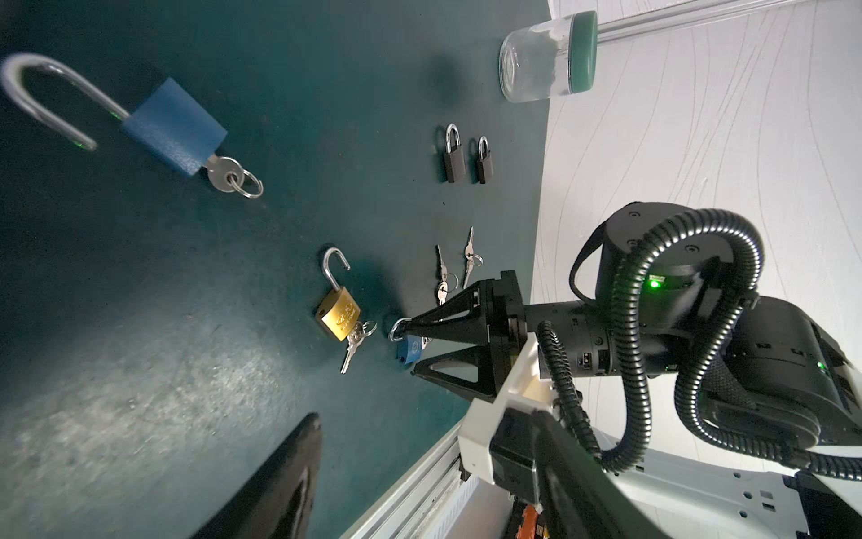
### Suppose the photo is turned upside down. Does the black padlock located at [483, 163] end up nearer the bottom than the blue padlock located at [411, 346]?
yes

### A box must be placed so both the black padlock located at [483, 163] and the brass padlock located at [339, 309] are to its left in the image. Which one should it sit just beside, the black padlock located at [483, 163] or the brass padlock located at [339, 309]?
the black padlock

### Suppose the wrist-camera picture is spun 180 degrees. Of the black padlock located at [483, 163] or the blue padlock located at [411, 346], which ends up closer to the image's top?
the blue padlock

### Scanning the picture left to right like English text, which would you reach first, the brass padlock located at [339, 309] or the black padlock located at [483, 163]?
the brass padlock

